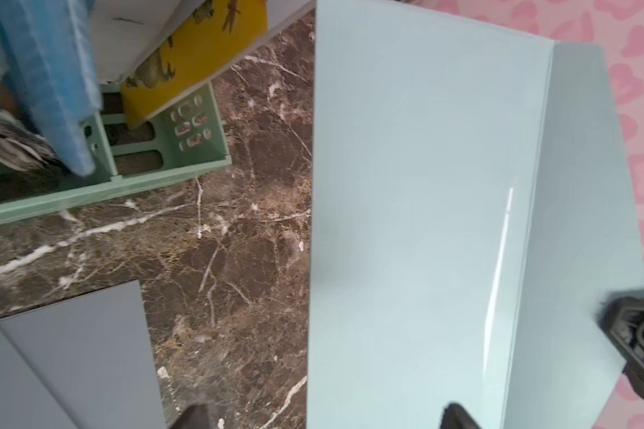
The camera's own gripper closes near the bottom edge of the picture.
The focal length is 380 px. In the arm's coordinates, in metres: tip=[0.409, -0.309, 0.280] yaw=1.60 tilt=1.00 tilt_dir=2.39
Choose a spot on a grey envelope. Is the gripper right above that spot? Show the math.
Grey envelope: pixel (63, 380)
Spot straight below the gripper: (53, 332)
Gap right in the image ≈ 0.009 m
Gap up in the image ≈ -0.032 m
Image right, in the arm's axes = (cos(yaw), sin(yaw)) = (cos(1.60), sin(1.60)) = (-0.029, 1.000)
Image up, in the arm's axes = (-sin(yaw), cos(yaw)) = (-1.000, -0.029)
Move = gap right * image right + gap up * image up = 0.009 * (-0.029, 1.000) + (-0.032) * (-1.000, -0.029) = (0.032, 0.010) m
New position = tip + move = (0.409, -0.309) + (0.032, 0.010) = (0.441, -0.299) m
Distance to move = sqrt(0.032^2 + 0.010^2) = 0.034 m
Lined up (within 0.02 m)? 0.034 >= 0.02, so no
